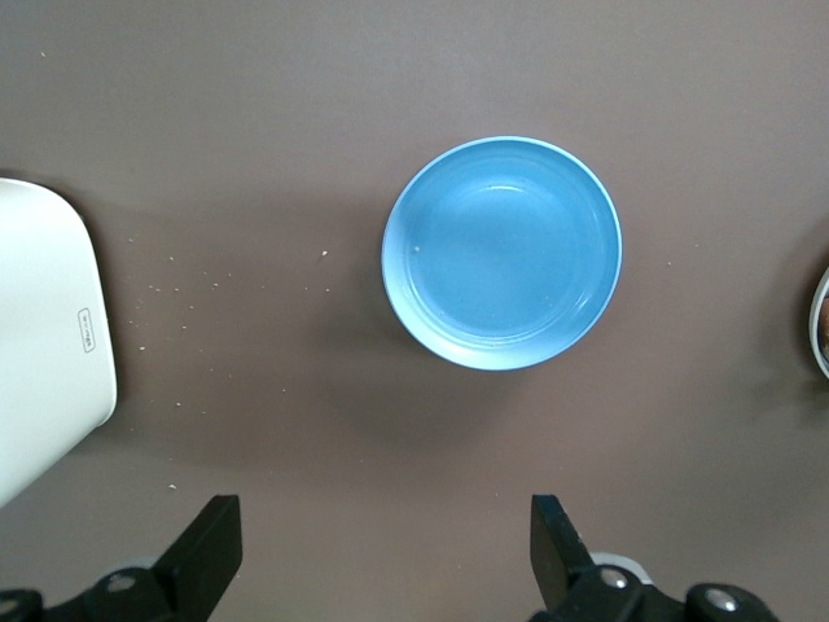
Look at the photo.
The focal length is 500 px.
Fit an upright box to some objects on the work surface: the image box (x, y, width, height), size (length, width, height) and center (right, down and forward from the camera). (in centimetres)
blue plate: [382, 137, 240, 234]; [19.3, 19.2, 2.3]; [7.4, -4.5, 43.0] cm

